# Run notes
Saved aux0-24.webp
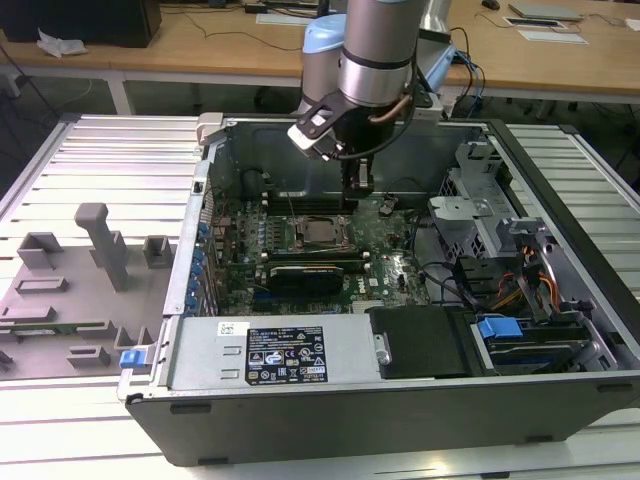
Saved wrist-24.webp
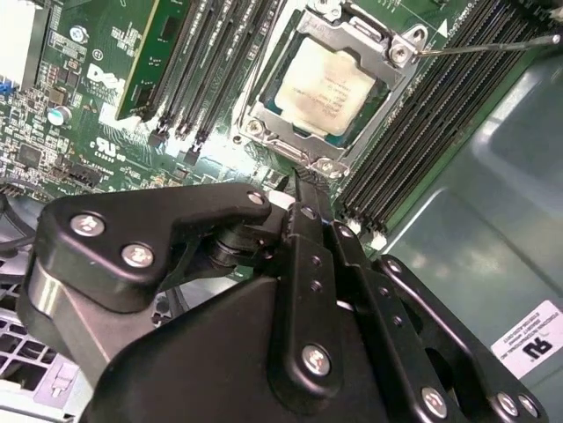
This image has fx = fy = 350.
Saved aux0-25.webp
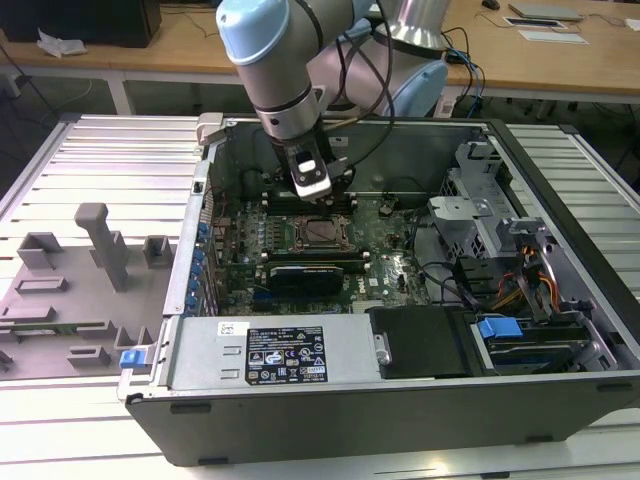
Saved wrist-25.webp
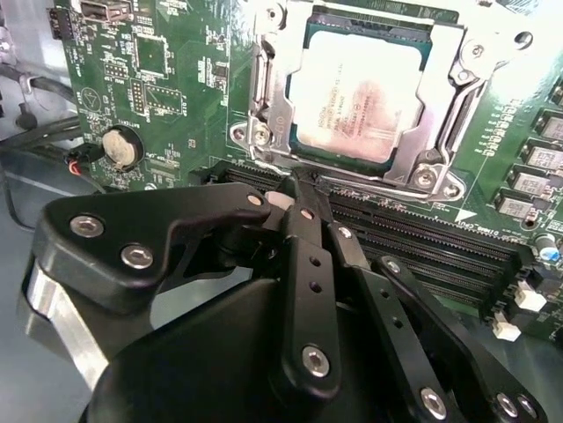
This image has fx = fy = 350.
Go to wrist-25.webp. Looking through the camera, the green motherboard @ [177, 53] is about 15 cm away.
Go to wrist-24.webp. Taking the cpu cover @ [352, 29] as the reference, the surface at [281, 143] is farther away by 3 cm.
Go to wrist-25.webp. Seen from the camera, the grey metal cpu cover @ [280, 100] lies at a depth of 14 cm.
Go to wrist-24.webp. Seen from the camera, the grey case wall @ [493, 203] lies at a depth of 17 cm.
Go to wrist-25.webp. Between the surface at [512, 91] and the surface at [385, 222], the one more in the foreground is the surface at [512, 91].
